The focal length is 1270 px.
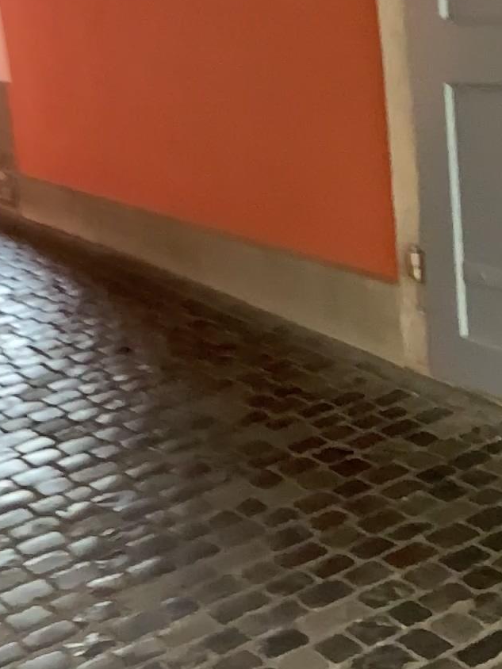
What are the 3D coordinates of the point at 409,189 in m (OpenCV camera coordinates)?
(0.44, -0.41, 3.55)

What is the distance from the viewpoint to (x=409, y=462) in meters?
3.17

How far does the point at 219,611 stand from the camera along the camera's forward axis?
8.61 ft

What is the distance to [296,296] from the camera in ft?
13.8

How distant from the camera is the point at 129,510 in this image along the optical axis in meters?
3.10

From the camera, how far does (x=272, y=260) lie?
431cm

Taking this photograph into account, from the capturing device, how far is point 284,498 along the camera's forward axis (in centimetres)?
307

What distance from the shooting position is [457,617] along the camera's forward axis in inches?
98.6

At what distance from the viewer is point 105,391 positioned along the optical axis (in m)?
3.85

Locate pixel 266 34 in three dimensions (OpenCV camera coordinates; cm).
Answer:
(5, -94, 400)

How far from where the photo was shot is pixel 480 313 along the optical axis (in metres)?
3.42
